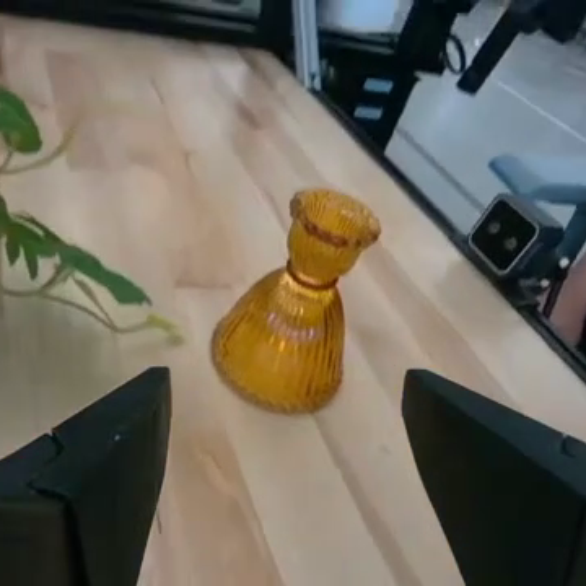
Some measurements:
range to the tall holder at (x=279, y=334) from gripper tips ... 13.1 cm
